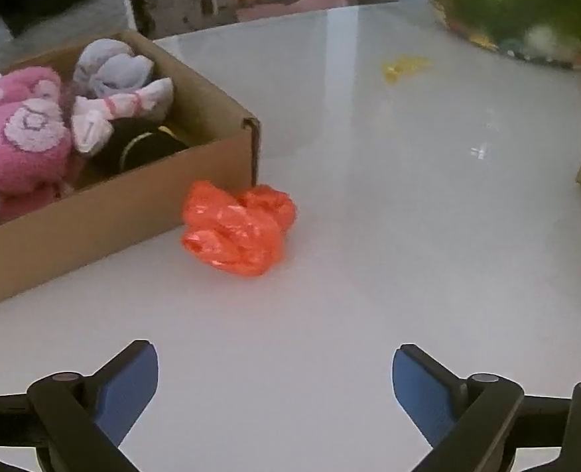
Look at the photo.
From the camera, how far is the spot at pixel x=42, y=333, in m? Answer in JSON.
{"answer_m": 0.210}
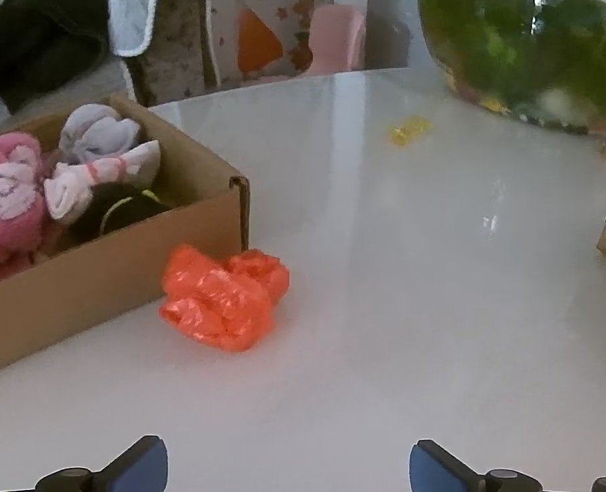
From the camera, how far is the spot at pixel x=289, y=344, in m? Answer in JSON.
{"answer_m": 0.216}
